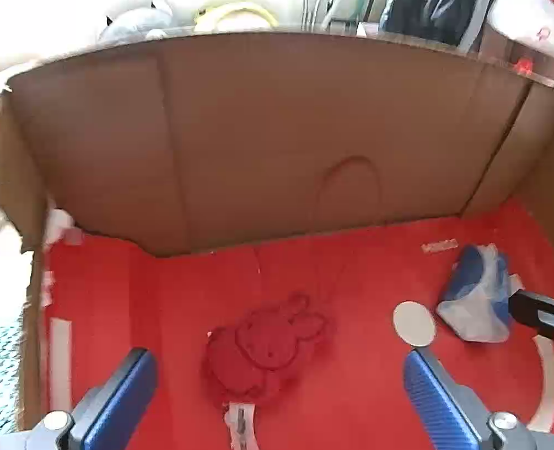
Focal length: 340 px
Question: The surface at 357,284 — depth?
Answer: Around 8.8 inches.

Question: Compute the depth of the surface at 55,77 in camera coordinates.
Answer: Around 4.7 inches.

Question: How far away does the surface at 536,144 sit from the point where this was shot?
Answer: Around 8.4 inches.

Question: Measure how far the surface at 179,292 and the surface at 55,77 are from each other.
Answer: Around 5.8 inches.

